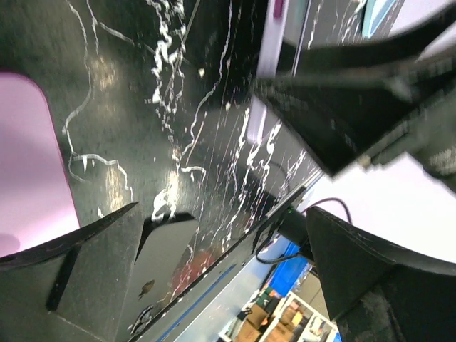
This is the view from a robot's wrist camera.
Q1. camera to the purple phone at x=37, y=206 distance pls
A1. About 12.5 centimetres

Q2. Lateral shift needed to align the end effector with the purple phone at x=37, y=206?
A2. 8.5 centimetres to the left

